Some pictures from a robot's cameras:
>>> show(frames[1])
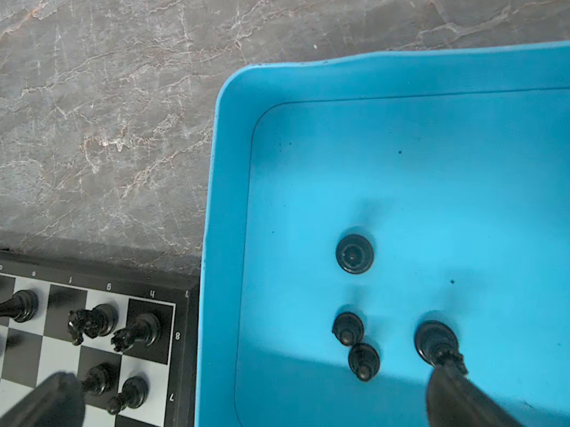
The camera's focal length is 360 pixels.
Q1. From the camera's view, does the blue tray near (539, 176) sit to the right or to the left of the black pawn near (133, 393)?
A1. right

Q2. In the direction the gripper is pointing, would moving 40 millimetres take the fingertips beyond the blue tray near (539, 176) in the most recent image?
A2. no

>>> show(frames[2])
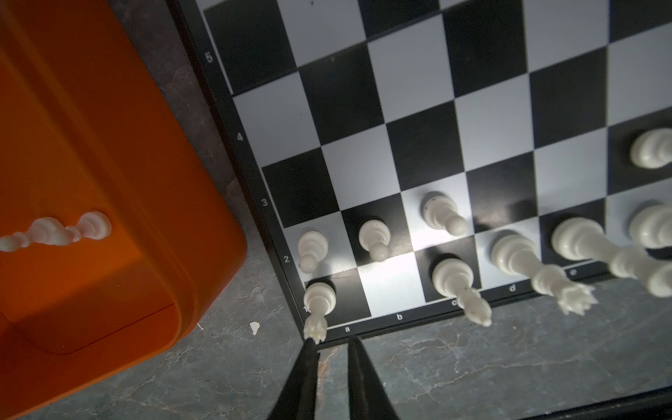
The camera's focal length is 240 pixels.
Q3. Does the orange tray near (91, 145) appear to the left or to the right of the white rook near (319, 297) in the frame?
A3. left

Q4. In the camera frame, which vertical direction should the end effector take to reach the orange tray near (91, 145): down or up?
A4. up

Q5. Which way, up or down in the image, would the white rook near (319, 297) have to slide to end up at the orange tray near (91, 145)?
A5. up

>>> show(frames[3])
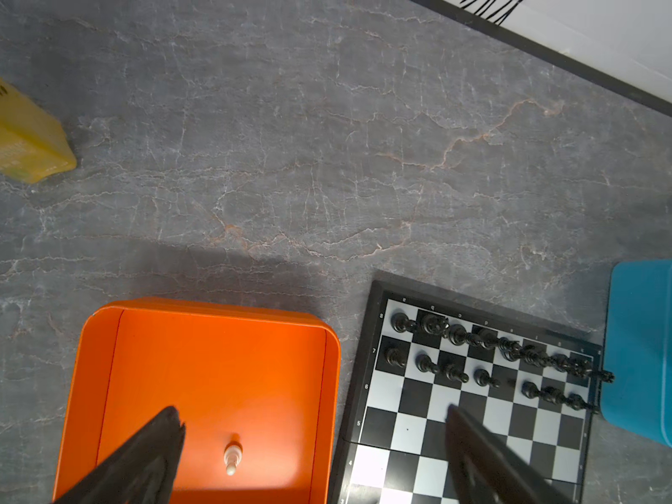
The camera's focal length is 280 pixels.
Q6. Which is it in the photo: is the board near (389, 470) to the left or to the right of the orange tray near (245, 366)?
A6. right

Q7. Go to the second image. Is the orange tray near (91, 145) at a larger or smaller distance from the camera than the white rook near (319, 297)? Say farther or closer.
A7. closer

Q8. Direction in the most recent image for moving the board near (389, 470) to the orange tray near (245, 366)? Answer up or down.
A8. up

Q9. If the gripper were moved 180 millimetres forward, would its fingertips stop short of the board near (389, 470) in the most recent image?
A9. no

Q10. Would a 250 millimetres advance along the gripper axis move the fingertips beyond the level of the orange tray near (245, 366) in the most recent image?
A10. yes

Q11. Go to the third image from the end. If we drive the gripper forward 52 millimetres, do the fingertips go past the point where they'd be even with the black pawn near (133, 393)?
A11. no

